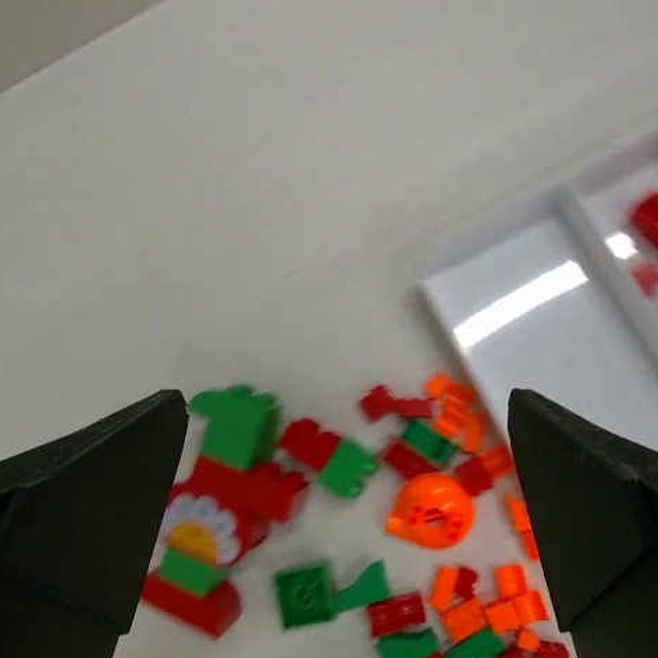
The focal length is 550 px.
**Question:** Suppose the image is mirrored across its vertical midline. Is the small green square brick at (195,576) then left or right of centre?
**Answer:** Right

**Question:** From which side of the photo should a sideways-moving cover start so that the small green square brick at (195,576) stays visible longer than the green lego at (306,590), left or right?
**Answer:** Right

